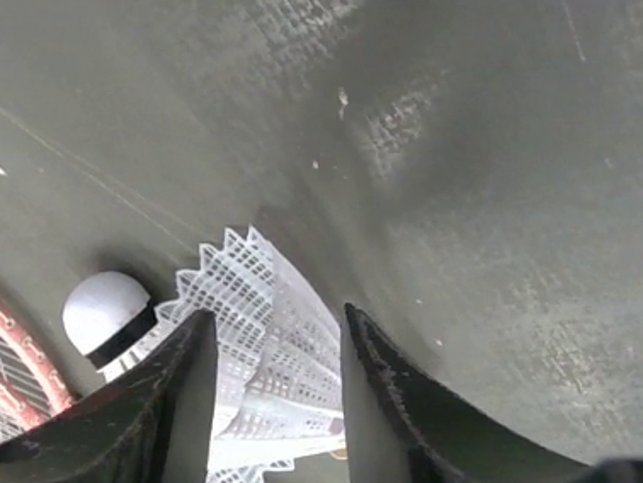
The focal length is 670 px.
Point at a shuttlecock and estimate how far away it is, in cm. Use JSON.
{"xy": [109, 315], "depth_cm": 19.3}
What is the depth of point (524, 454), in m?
0.073
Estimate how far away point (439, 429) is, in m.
0.083
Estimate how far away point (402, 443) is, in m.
0.077
